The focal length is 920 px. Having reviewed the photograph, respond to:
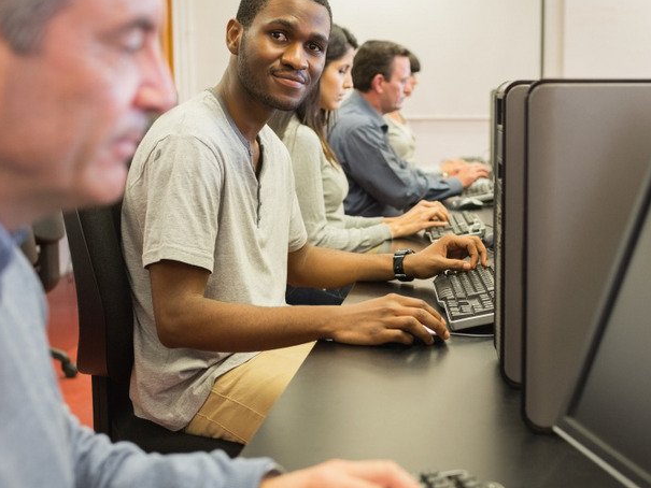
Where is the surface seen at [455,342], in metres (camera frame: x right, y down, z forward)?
(0.18, 0.14, 1.29)

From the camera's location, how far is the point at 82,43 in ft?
1.75

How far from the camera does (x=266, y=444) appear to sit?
0.93m

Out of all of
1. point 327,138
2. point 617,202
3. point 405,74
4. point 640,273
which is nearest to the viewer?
point 640,273

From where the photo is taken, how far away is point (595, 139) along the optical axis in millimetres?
884

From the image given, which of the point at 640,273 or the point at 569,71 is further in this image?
the point at 569,71

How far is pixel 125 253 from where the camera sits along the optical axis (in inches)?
59.3

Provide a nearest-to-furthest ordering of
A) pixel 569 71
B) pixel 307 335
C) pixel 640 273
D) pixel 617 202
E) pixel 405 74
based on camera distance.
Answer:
pixel 640 273
pixel 617 202
pixel 307 335
pixel 405 74
pixel 569 71

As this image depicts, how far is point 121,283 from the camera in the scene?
1.48 metres

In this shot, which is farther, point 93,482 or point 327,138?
point 327,138

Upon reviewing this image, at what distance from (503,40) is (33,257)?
388 cm

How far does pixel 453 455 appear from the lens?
0.89 m

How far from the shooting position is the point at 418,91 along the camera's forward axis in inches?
226

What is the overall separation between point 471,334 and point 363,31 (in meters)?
4.54

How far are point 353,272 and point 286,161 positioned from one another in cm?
25

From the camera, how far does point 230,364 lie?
1.49m

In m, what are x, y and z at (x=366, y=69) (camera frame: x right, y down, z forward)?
(0.18, -0.77, 4.04)

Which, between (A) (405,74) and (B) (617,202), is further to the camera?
(A) (405,74)

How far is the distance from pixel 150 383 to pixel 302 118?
139cm

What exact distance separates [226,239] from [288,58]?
14.7 inches

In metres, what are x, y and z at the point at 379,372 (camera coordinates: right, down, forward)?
(0.07, 0.16, 1.16)

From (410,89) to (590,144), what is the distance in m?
3.80

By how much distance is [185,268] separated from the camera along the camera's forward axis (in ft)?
4.52
